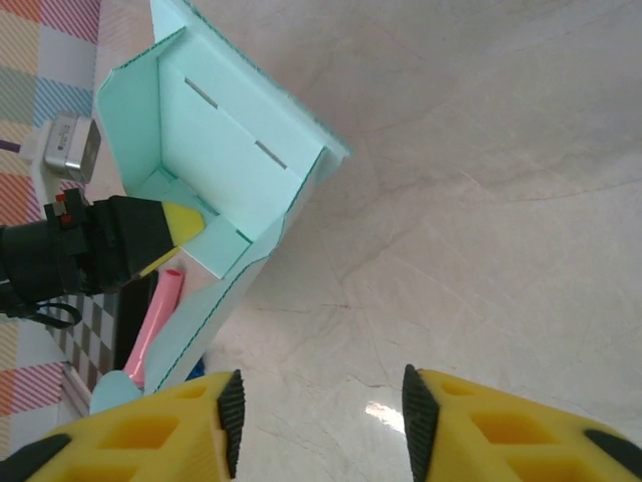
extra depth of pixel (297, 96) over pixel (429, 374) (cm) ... 23
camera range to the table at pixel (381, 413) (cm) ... 24
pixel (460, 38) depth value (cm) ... 22
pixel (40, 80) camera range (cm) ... 68
